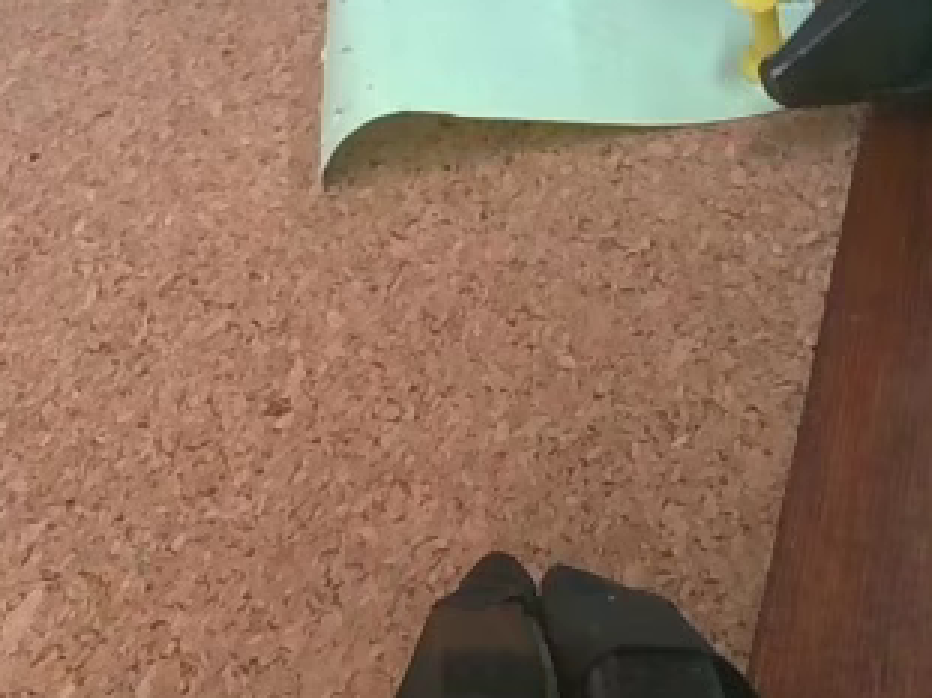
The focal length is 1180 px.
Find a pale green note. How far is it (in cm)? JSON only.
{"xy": [492, 19], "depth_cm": 16.1}
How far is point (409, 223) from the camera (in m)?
0.144
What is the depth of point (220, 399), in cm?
13.1
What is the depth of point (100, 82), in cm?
17.9
